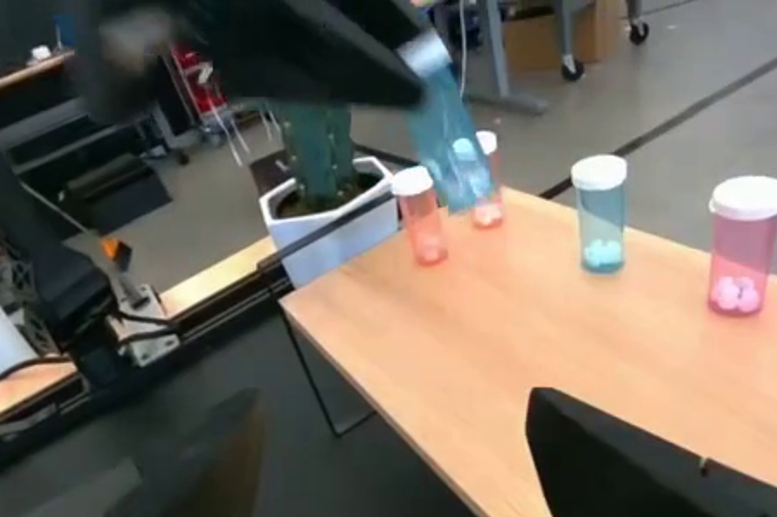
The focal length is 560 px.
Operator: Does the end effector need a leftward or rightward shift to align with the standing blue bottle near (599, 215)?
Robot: right
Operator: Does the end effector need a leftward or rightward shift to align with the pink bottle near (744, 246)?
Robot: right
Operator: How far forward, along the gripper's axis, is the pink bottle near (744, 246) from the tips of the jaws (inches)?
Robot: 5.8 inches
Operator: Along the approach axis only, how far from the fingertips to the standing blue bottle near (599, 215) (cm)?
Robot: 20.6 centimetres
